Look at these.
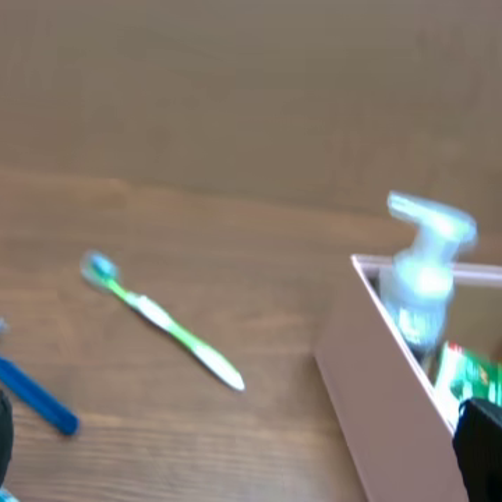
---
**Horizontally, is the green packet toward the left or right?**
right

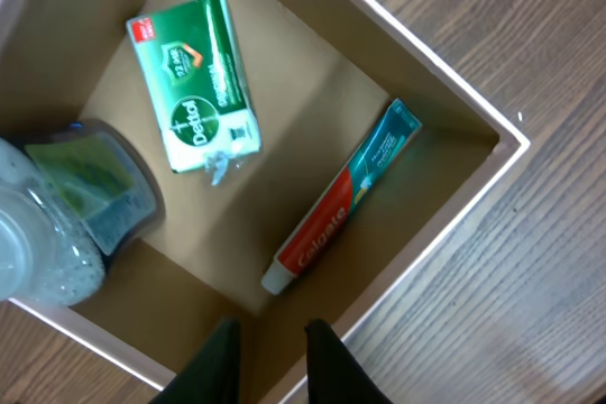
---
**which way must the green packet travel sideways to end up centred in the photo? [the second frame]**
right

